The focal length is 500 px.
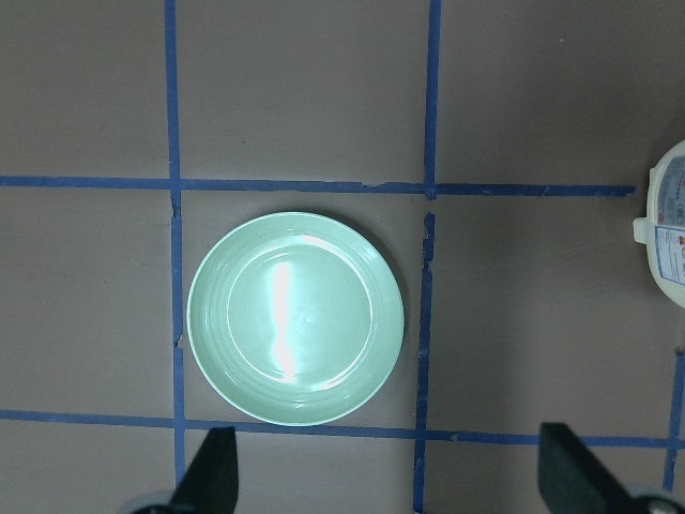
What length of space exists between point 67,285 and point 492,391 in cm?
43.5

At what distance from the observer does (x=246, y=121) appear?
1.534ft

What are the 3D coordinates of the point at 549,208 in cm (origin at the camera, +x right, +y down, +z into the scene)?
(19.0, -4.7, 46.3)

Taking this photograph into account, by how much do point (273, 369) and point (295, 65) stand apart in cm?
29.2

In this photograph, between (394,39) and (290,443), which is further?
(290,443)

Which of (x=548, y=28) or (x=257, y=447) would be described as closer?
(x=548, y=28)

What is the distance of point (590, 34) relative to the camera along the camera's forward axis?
44.2cm

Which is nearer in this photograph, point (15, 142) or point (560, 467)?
point (560, 467)

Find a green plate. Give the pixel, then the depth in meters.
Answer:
[293,318], 0.486 meters

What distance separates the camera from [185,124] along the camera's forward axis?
1.545 feet

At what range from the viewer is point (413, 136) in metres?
0.461

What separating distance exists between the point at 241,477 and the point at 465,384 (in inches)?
9.76

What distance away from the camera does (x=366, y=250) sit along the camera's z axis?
467 millimetres

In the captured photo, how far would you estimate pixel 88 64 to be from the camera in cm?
46.8

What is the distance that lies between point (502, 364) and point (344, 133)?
0.885 feet

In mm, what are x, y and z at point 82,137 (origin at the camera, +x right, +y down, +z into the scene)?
(-253, -117, 477)

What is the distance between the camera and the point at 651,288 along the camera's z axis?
0.467 meters

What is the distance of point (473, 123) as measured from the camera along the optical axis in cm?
45.7
